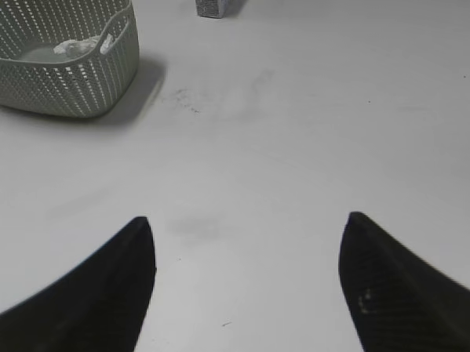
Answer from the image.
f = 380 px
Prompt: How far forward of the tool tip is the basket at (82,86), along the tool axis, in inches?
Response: 12.4 inches

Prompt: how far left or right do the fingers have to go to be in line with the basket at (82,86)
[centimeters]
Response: 17.1 centimeters left

